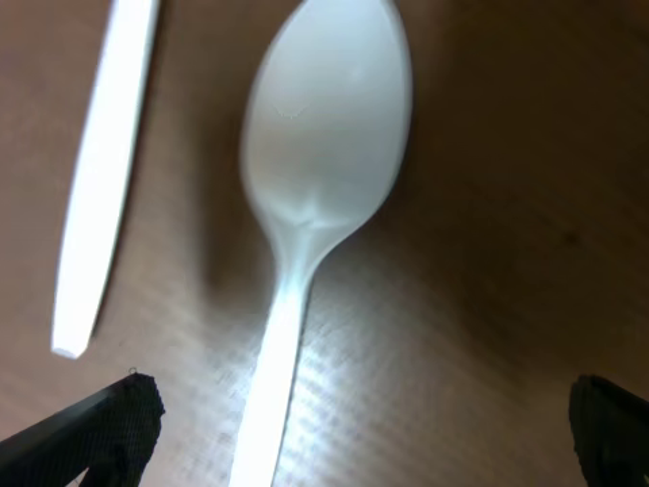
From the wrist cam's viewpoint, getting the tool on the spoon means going up.
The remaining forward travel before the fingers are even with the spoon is 4.1 centimeters.
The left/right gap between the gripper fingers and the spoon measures 0.7 centimeters to the left.
